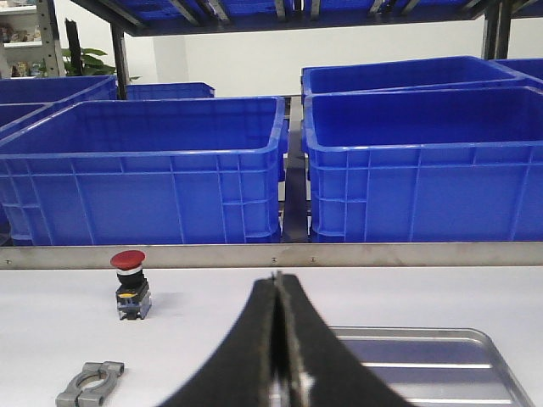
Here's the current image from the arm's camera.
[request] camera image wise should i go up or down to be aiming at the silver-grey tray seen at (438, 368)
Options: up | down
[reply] down
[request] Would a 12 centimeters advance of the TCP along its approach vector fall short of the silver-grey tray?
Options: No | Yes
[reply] Yes
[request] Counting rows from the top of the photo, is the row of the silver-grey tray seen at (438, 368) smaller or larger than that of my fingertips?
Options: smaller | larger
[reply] larger
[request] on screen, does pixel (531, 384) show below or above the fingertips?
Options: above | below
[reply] below
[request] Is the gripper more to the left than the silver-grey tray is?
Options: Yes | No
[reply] Yes
